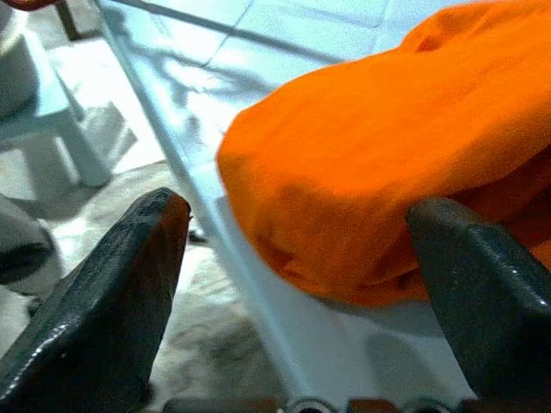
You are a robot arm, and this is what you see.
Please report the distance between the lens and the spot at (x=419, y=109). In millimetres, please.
approximately 114 millimetres
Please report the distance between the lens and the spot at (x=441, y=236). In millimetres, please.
approximately 82 millimetres
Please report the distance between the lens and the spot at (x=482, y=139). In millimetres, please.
approximately 99 millimetres
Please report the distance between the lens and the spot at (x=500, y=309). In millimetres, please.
approximately 64 millimetres
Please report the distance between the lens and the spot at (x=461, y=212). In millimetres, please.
approximately 83 millimetres
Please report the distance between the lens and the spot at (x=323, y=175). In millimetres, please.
approximately 112 millimetres
